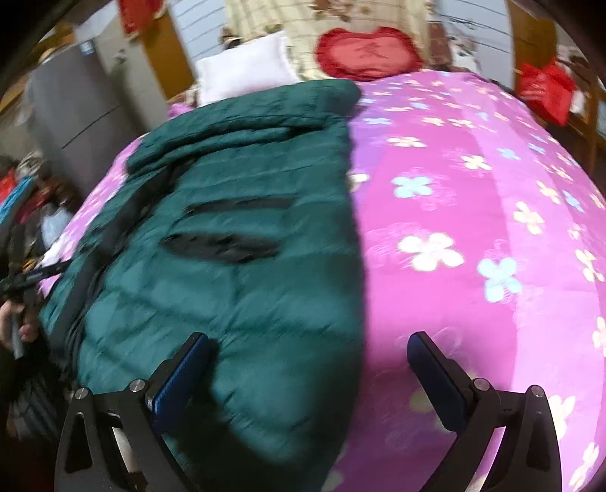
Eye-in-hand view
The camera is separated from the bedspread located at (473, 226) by 6 inches.
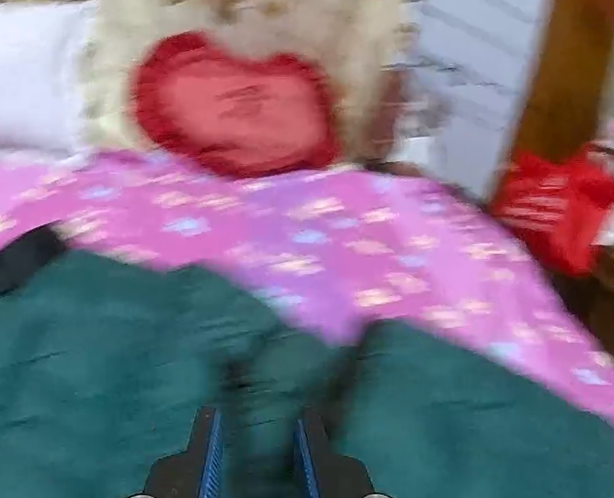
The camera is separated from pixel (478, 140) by 47 inches.
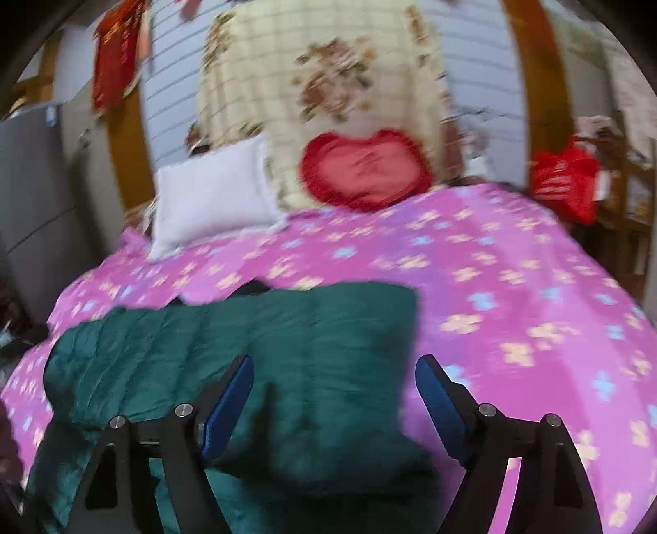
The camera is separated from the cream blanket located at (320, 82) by 26 inches.
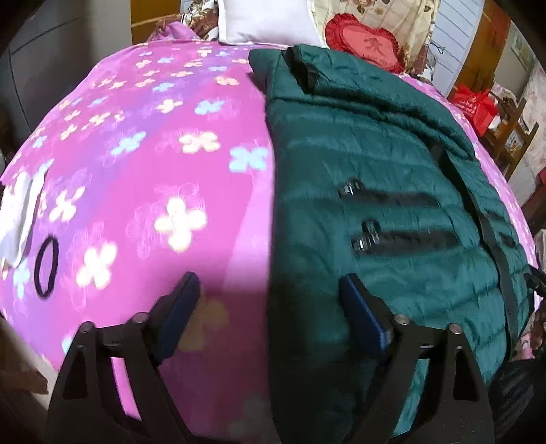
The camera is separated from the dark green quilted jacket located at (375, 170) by 6 inches.
